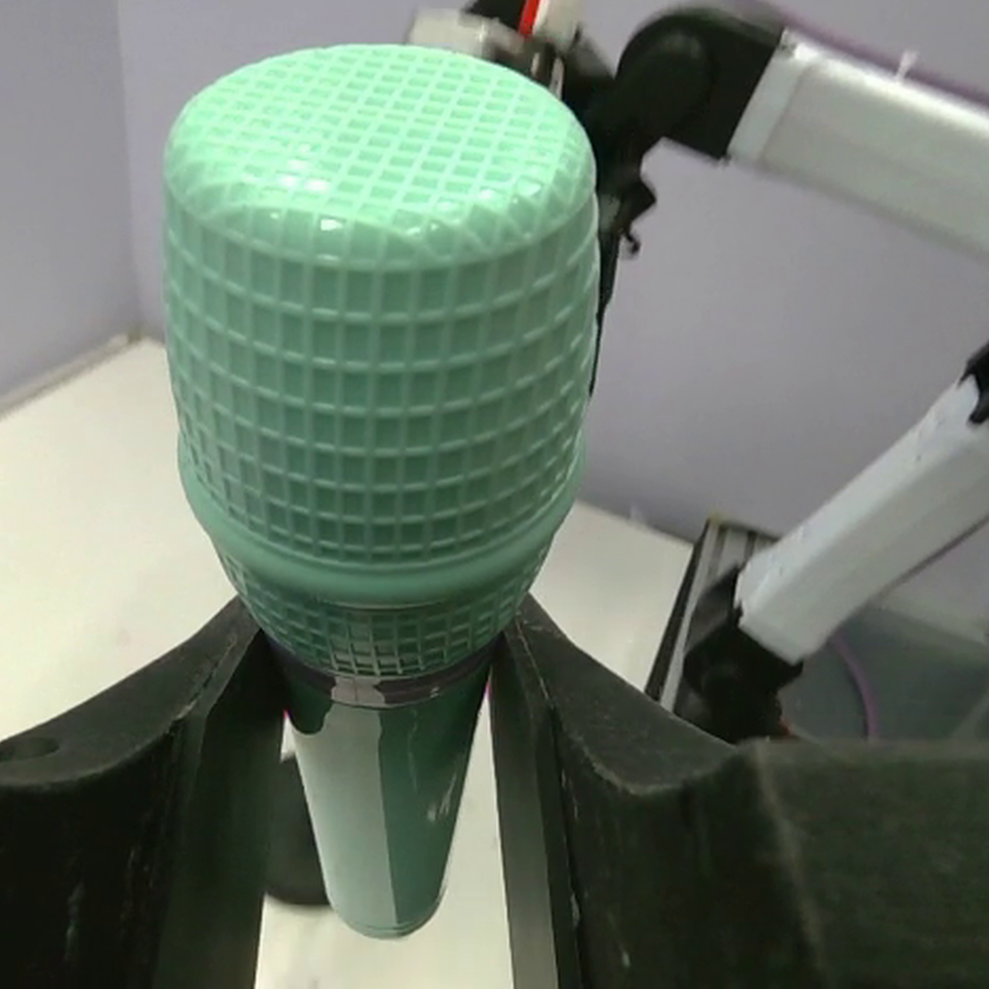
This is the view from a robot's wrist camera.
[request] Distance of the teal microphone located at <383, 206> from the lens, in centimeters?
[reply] 6.0 centimeters
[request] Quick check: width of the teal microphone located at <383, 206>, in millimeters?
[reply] 42 millimeters
